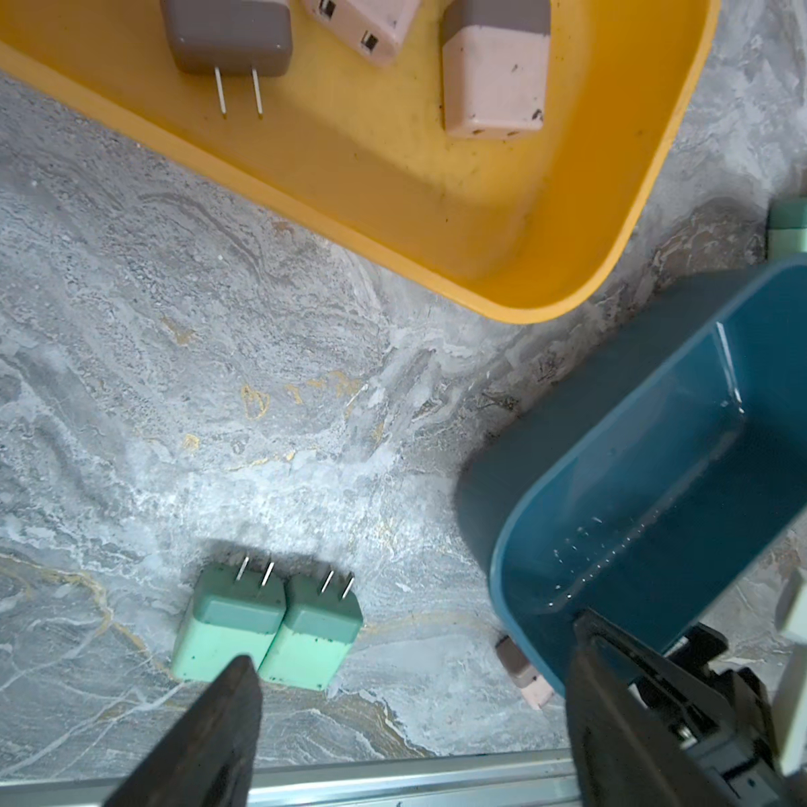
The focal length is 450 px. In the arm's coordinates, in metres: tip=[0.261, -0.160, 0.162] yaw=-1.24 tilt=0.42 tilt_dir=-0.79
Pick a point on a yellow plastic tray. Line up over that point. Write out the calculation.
Yellow plastic tray: at (502, 222)
Going straight down, the gripper lands at: (305, 434)
Offset right in the image ~ 0.102 m
Offset up in the image ~ 0.095 m
Image right, in the arm's axes = (cos(yaw), sin(yaw)) = (cos(-1.24), sin(-1.24)) = (0.325, -0.946)
Image up, in the arm's axes = (-sin(yaw), cos(yaw)) = (0.946, 0.325)
Move = offset right * image right + offset up * image up = 0.102 * (0.325, -0.946) + 0.095 * (0.946, 0.325) = (0.123, -0.066) m
Target = tip + move = (0.261, -0.160) + (0.123, -0.066) = (0.384, -0.226) m
Distance to move = sqrt(0.123**2 + (-0.066)**2) = 0.140 m
Already lined up (within 0.02 m)? 0.140 >= 0.02, so no
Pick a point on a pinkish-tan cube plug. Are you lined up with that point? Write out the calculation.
Pinkish-tan cube plug: at (493, 31)
Going straight down, the gripper lands at: (305, 434)
Offset right in the image ~ 0.079 m
Offset up in the image ~ 0.159 m
Image right, in the arm's axes = (cos(yaw), sin(yaw)) = (cos(-1.24), sin(-1.24)) = (0.325, -0.946)
Image up, in the arm's axes = (-sin(yaw), cos(yaw)) = (0.946, 0.325)
Move = offset right * image right + offset up * image up = 0.079 * (0.325, -0.946) + 0.159 * (0.946, 0.325) = (0.176, -0.023) m
Target = tip + move = (0.261, -0.160) + (0.176, -0.023) = (0.437, -0.183) m
Distance to move = sqrt(0.176**2 + (-0.023)**2) = 0.177 m
Lined up (within 0.02 m)? 0.177 >= 0.02, so no
